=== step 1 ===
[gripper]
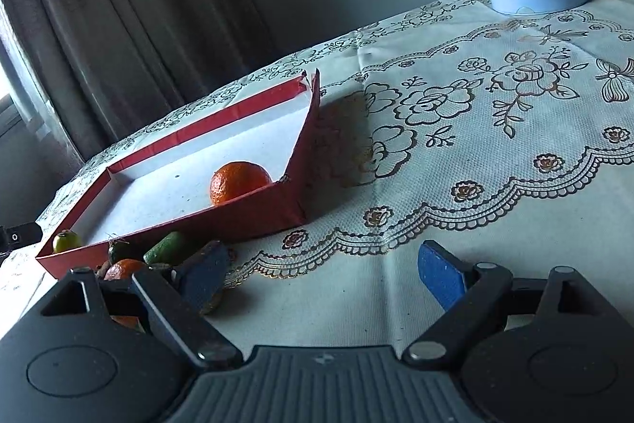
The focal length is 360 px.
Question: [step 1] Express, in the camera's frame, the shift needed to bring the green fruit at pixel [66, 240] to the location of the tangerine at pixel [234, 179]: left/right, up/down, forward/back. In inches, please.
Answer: 7.8 right, 2.7 up, 2.5 back

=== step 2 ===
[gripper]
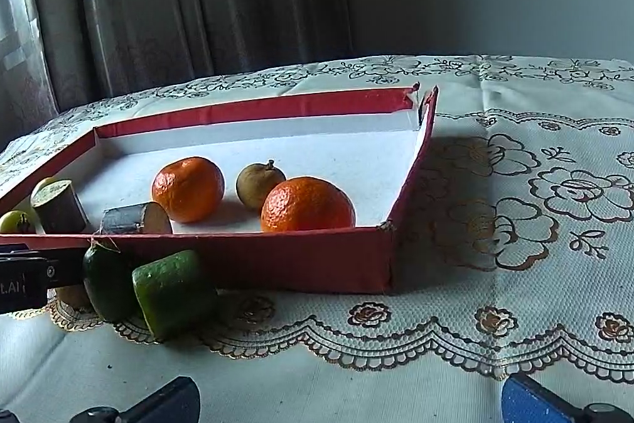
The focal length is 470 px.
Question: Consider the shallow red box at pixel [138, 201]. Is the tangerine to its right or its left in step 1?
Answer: right

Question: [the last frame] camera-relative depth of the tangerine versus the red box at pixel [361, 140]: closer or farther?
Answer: closer

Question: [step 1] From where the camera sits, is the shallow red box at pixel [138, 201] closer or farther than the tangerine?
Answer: farther

